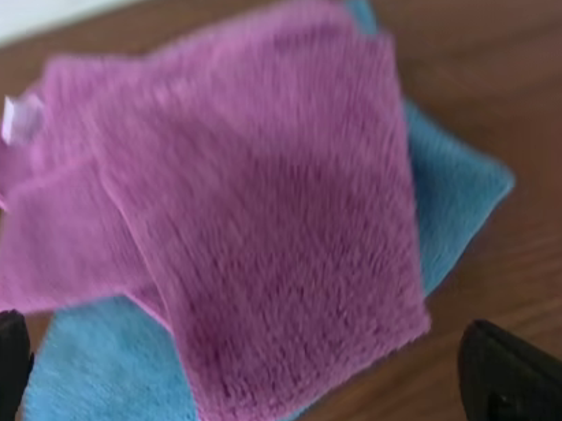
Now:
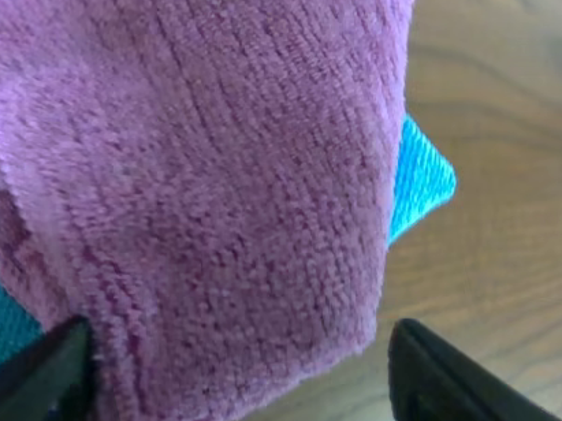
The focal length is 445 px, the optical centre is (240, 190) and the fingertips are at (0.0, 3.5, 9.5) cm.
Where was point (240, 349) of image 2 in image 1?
[292, 353]
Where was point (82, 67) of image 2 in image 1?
[174, 194]
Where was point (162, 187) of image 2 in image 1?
[227, 255]
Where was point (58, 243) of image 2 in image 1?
[178, 306]
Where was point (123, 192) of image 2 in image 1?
[207, 264]
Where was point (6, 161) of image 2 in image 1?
[147, 261]
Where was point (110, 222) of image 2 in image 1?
[202, 286]
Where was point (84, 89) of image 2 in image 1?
[177, 206]
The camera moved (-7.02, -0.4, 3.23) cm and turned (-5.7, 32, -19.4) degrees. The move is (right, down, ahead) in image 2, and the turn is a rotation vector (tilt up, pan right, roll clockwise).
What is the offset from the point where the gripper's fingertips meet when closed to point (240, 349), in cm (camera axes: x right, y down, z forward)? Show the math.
Match in image 1: (292, 353)
Lens distortion: small
Corrected for the turn = (292, 353) rotated by (5.7, -32, 19.4) degrees = (-22, 285)
Shift in x = -22 - 240 = -262 px
Pixels from centre = -22 - 240 = -262 px
Depth = (focal length · move right - pixels from centre · move ahead) / shift = (445 · (-7.02) - (-262) · 3.23) / (-262) = (-3123.9 - (-846.26)) / (-262) = -2277.64 / (-262) = 8.7 cm
Right of the camera = (x - centre x) · depth / focal length = (240 - 240) · 8.7 / 445 = 0.0 cm
Down from the camera = (y - centre y) · depth / focal length = (349 - 190) · 8.7 / 445 = 3.1 cm
Offset = (right, down, depth) - fingertips = (0.0, 3.1, 8.7) - (0.0, 3.5, 9.5) = (0.0, -0.4, -0.8) cm
Would the fingertips close on that exact spot? yes
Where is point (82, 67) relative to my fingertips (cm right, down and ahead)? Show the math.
Match in image 1: (174, 194)
Lens distortion: small
Corrected for the turn = (174, 194) rotated by (5.7, -32, 19.4) degrees = (-122, 63)
Shift in x = -122 - 82 = -204 px
Pixels from centre = -122 - 240 = -362 px
Depth = (focal length · move right - pixels from centre · move ahead) / shift = (445 · (-7.02) - (-362) · 3.23) / (-204) = (-3123.9 - (-1169.26)) / (-204) = -1954.64 / (-204) = 9.6 cm
Right of the camera = (x - centre x) · depth / focal length = (82 - 240) · 9.6 / 445 = -3.4 cm
Down from the camera = (y - centre y) · depth / focal length = (67 - 190) · 9.6 / 445 = -2.7 cm
Offset = (right, down, depth) - fingertips = (-3.4, -2.7, 9.6) - (0.0, 3.5, 9.5) = (-3.4, -6.2, 0.1) cm
Would the fingertips close on that exact spot? no
